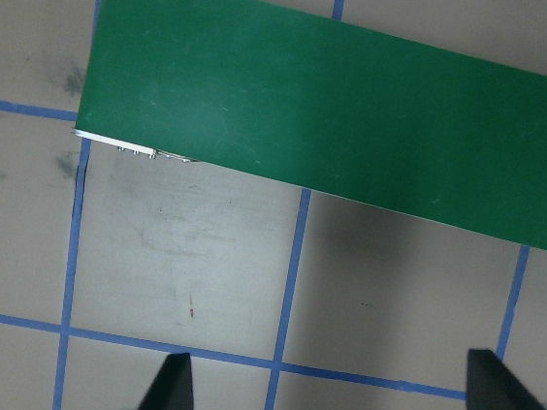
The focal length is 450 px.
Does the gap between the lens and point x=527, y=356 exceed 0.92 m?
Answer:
no
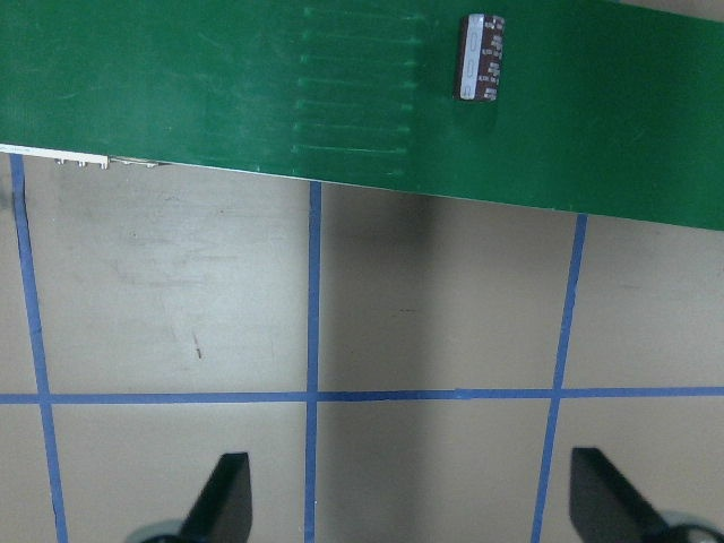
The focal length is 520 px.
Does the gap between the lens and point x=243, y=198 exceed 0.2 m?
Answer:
yes
